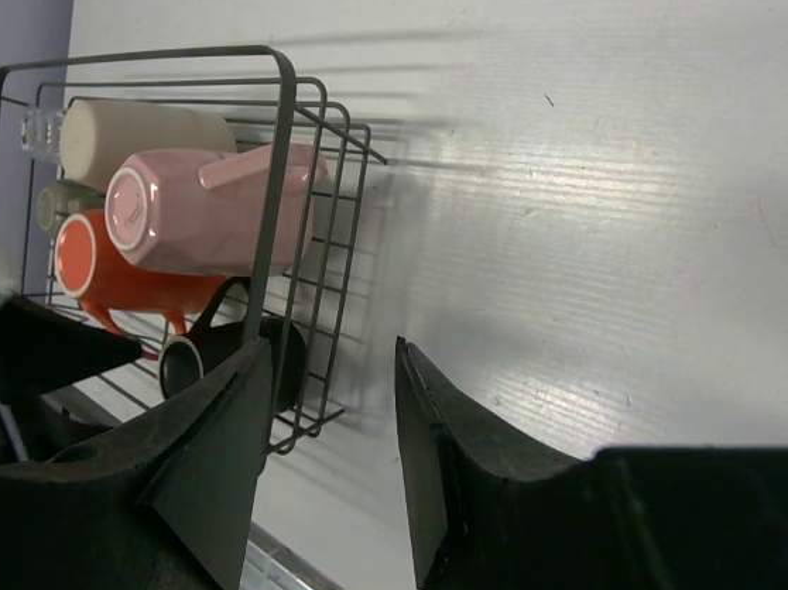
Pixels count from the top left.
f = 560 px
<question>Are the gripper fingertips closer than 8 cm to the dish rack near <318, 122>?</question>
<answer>no</answer>
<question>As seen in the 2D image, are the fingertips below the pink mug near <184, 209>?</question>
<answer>yes</answer>
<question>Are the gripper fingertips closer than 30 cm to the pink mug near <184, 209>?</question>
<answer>yes</answer>
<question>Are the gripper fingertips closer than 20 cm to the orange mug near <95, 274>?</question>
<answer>no</answer>
